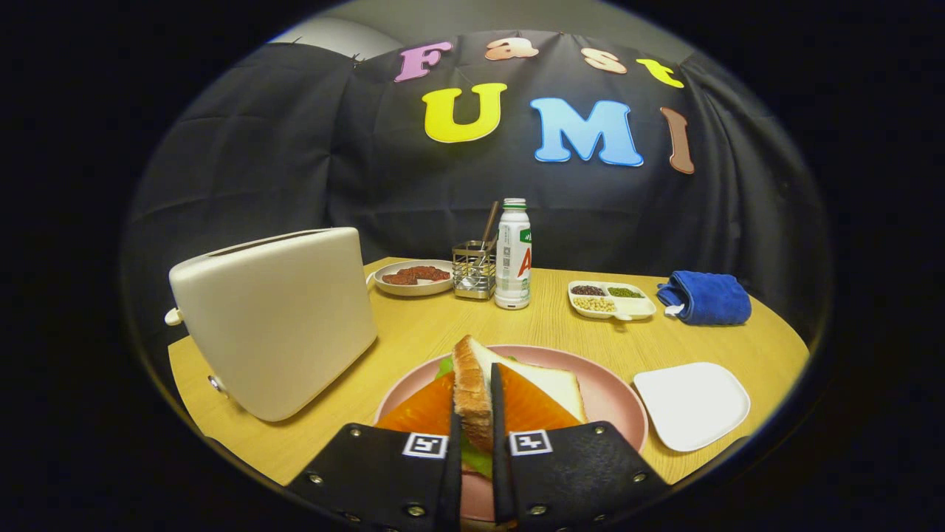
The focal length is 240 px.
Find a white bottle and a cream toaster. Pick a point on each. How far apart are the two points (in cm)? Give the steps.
White bottle: pixel (513, 256), depth ≈ 38.4 cm
Cream toaster: pixel (277, 317), depth ≈ 14.0 cm
Gap across the image ≈ 22.8 cm
Depth gap = 38.4 − 14.0 = 24.4 cm
Straight-line distance = √(gap across the image² + depth gap²) = √(22.8² + 24.4²) = 33.4 cm
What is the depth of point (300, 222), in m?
0.75
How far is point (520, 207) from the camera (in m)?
0.37
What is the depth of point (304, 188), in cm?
72.2
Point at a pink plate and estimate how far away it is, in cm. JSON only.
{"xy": [616, 392], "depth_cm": 17.6}
